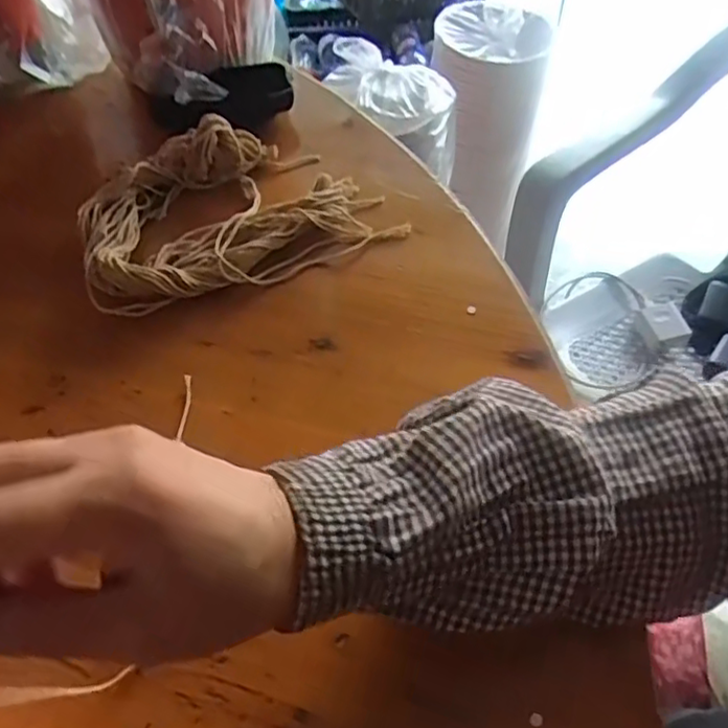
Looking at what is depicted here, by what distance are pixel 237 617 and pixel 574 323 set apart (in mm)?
722

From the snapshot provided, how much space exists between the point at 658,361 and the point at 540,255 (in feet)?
0.677

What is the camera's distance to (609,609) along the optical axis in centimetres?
28.3

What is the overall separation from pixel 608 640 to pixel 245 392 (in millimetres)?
215

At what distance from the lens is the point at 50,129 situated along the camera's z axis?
615mm

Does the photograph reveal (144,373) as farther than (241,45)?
No

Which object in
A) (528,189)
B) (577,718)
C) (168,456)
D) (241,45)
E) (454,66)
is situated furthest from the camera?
(454,66)

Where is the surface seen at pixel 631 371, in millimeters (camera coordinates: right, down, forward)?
(324, 10, 828)

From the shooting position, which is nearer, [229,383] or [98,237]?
[229,383]

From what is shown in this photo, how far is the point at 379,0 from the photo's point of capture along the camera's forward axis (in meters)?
1.441

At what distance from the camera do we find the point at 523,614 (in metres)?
0.255

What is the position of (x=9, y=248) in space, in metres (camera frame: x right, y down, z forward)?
(-0.245, -0.080, 0.474)

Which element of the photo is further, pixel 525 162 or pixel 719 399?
pixel 525 162

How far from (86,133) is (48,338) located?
295 millimetres

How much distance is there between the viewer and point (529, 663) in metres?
0.285

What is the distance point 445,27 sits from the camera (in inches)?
36.47

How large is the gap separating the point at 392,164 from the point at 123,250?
0.659 ft

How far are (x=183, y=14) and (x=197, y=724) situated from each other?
0.456m

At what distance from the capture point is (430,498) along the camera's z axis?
23.8cm

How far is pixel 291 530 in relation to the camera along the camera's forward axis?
0.216 metres

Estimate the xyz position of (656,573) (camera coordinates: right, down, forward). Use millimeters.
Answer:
(117, 84, 273)

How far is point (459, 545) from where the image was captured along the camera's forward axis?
243mm

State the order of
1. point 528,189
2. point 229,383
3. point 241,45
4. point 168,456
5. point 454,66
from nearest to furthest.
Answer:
point 168,456 < point 229,383 < point 241,45 < point 528,189 < point 454,66
